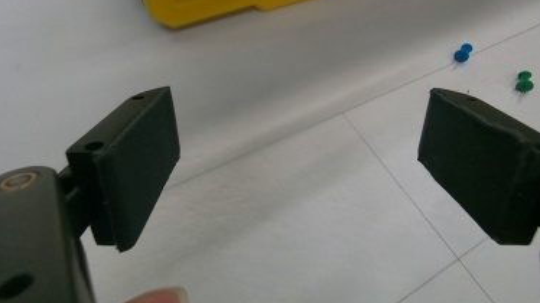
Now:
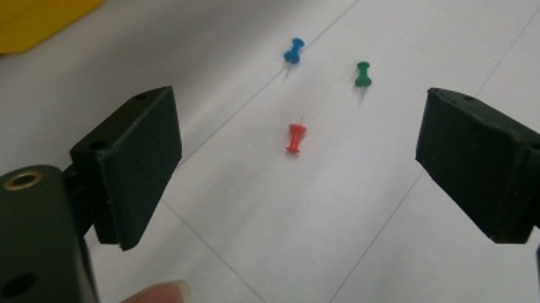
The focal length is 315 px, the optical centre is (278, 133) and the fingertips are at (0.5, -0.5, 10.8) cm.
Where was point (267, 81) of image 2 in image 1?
[438, 68]
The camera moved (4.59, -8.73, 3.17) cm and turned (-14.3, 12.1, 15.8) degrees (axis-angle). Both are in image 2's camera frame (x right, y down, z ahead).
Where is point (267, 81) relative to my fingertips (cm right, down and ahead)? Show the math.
Match in image 1: (438, 68)
Lens distortion: small
Without the rotation = (438, 68) rotated by (14.3, -12.1, -15.8) degrees = (339, -46)
Parallax in y = -46 - 81 = -127 px
Pixels from centre = -46 - 133 = -179 px
Depth = (focal length * move down - pixels from centre * move ahead) / parallax = (315 * (-8.73) - (-179) * 3.17) / (-127) = (-2749.95 - (-567.43)) / (-127) = -2182.52 / (-127) = 17.2 cm
Right of the camera = (x - centre x) * depth / focal length = (267 - 278) * 17.2 / 315 = -0.6 cm
Down from the camera = (y - centre y) * depth / focal length = (81 - 133) * 17.2 / 315 = -2.8 cm
From the fingertips = (right, down, depth) - fingertips = (-0.6, -2.8, 17.2) - (0.5, -0.5, 10.8) = (-1.1, -2.3, 6.4) cm
Is that point where the fingertips would close? no
